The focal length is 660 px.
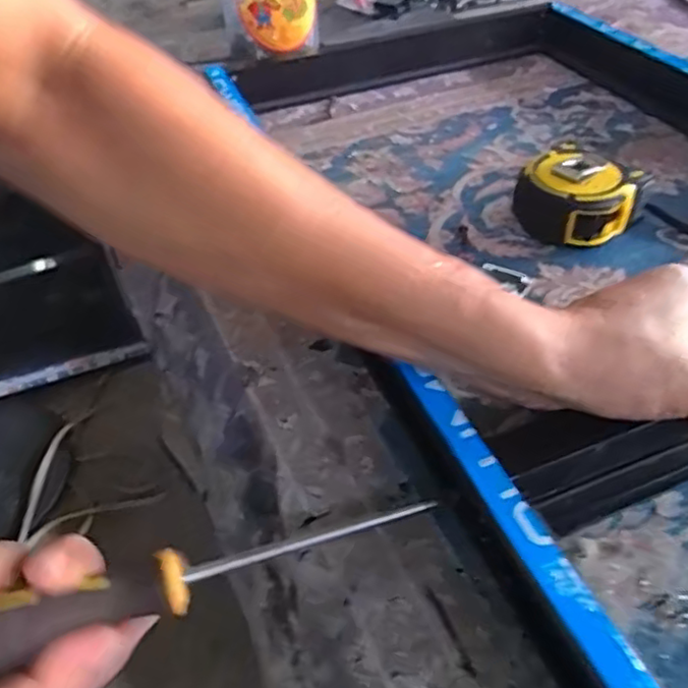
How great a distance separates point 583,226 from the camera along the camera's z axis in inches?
16.97

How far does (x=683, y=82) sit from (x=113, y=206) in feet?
1.662

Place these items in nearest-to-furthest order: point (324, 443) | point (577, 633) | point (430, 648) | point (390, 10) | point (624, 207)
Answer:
point (577, 633), point (430, 648), point (324, 443), point (624, 207), point (390, 10)

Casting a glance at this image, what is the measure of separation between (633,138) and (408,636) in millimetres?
461

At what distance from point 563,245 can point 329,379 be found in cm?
19.5

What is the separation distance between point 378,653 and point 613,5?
81.3 centimetres

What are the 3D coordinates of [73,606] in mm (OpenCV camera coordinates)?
(-106, 103, 258)

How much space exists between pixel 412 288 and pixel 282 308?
0.204 ft

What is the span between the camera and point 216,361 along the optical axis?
0.399 m

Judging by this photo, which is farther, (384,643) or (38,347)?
(38,347)

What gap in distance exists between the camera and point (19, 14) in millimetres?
223

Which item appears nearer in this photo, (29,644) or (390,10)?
(29,644)

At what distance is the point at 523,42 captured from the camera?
700 millimetres

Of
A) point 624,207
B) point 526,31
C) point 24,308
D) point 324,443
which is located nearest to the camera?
point 324,443

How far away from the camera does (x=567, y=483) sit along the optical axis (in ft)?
1.025

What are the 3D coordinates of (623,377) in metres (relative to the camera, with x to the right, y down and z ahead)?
(0.115, 0.014, 0.271)

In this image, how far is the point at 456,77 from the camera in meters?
0.652

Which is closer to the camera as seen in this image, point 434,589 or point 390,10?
point 434,589

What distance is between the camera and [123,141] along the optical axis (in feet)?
0.817

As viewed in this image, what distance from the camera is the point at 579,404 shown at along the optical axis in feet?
0.936

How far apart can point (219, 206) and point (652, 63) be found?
0.496 meters

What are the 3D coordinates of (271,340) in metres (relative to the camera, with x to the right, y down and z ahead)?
(-0.044, -0.002, 0.392)

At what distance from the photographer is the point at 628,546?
292 mm
